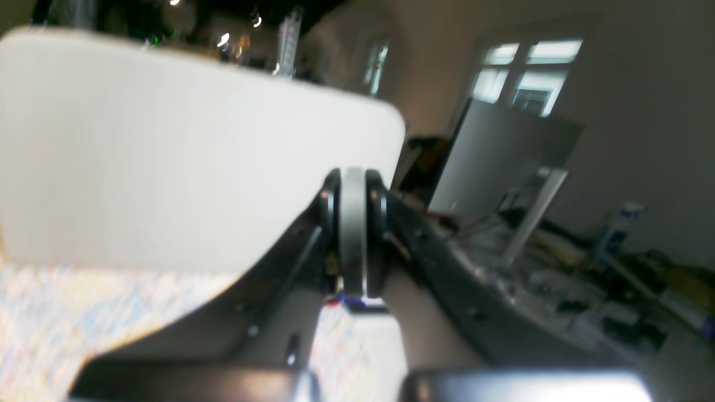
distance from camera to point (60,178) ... 21.0 inches
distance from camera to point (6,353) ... 16.9 inches
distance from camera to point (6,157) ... 19.7 inches
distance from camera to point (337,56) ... 159.4 inches
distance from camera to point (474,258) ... 41.3 inches
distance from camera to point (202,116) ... 21.7 inches
